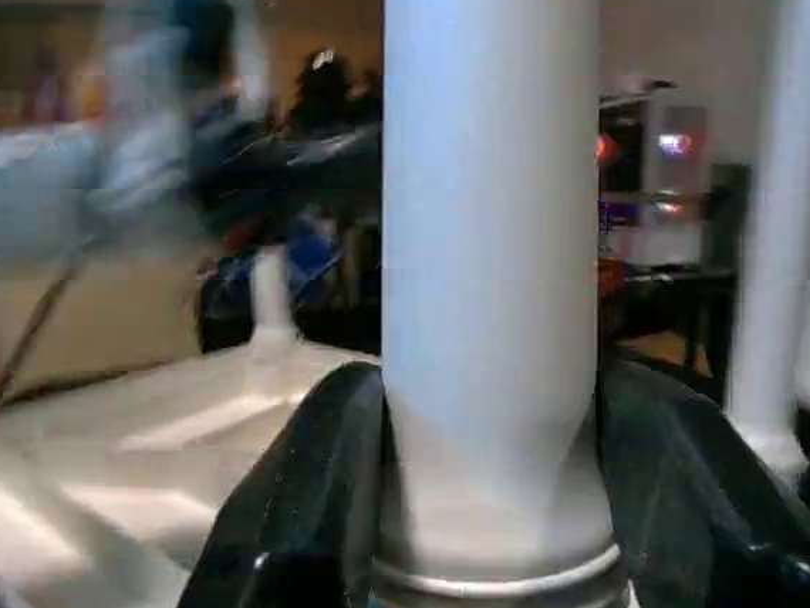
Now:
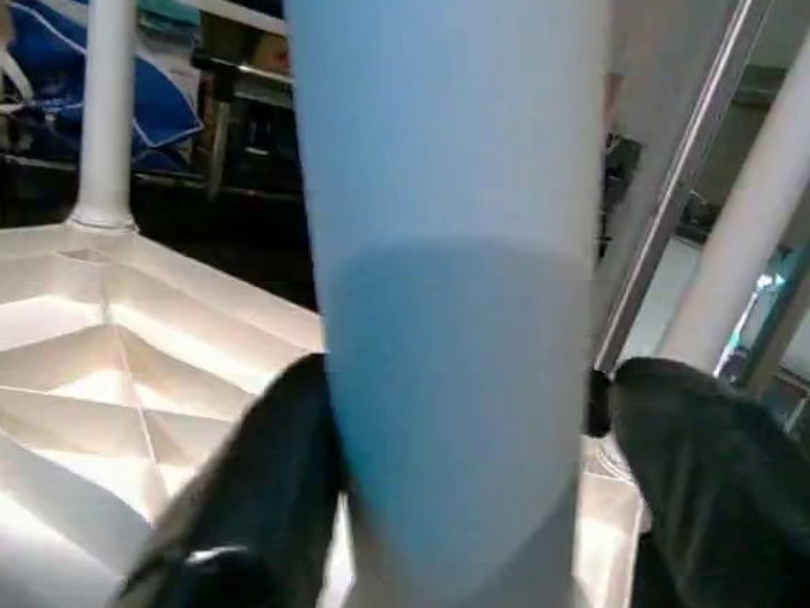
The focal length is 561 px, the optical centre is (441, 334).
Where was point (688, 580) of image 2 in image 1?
on the gripper
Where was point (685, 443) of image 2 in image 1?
on the gripper
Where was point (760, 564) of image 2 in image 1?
on the gripper
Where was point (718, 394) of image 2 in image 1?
on the gripper
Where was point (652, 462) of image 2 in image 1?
on the gripper
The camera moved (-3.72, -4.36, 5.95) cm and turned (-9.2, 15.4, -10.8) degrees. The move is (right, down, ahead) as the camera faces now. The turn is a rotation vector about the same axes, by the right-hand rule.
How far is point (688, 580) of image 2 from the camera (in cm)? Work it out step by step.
Same point in image 1: it moves with the camera, so can't triangulate
Depth ≈ 7.1 cm
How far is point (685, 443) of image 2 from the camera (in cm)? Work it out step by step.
Same point in image 1: it moves with the camera, so can't triangulate
Depth ≈ 7.7 cm
